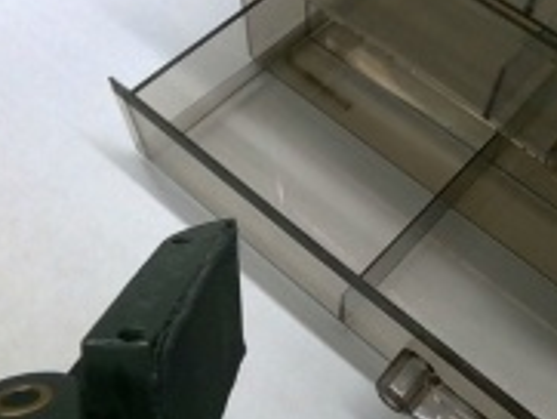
* **the spot at pixel <109, 207> camera distance:** 19.2cm.
* **Euclidean the spot at pixel <253, 149>–the spot at pixel <124, 167>:** 3.7cm.
* **the spot at pixel <124, 167> observed depth:** 19.9cm.
* **camera-to-spot at pixel <352, 365> distance:** 16.5cm.
* **3D distance between the spot at pixel <444, 278> and the spot at pixel <109, 207>:** 9.4cm.
* **the spot at pixel <69, 217> distance from lens:** 19.1cm.
* **the spot at pixel <444, 192> distance from lens:** 18.0cm.
